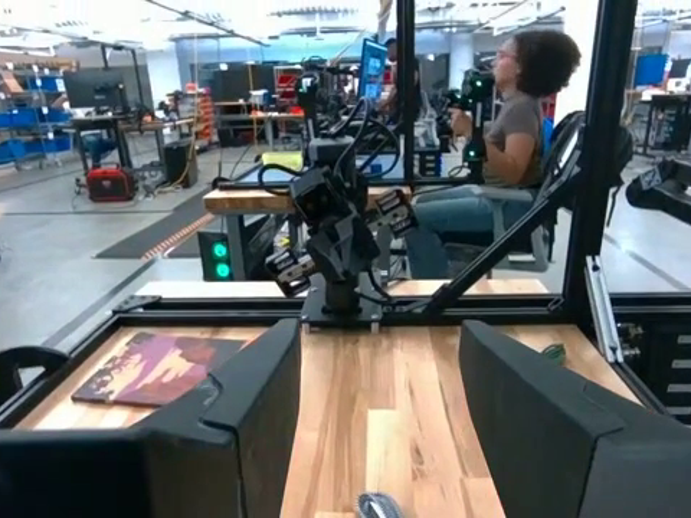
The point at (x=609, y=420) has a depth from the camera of 0.06 m.
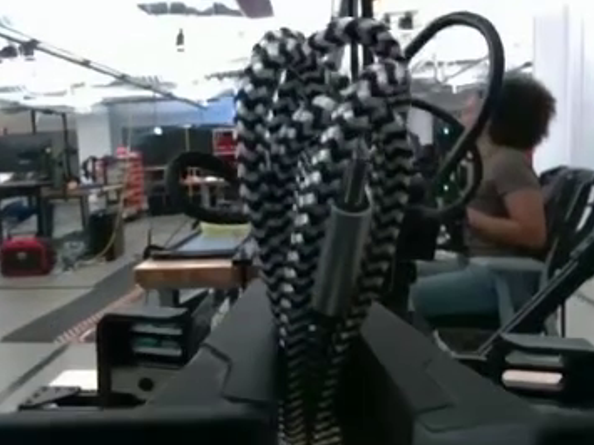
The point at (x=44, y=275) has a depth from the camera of 4.89 m.
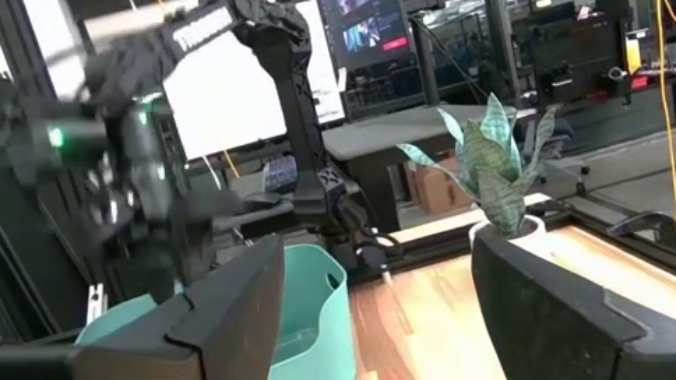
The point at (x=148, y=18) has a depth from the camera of 3.03 m.
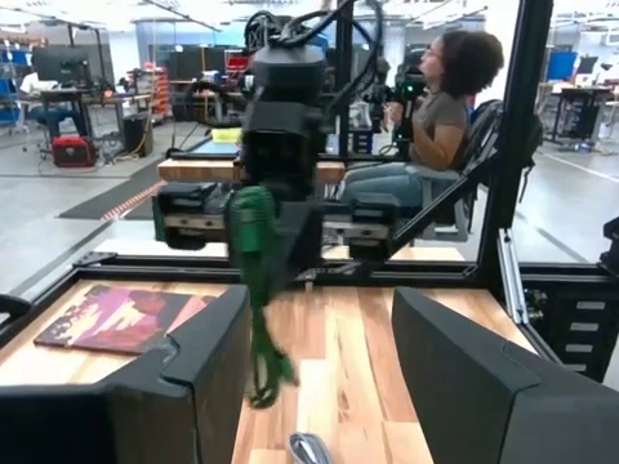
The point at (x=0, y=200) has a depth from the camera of 3.73 m.
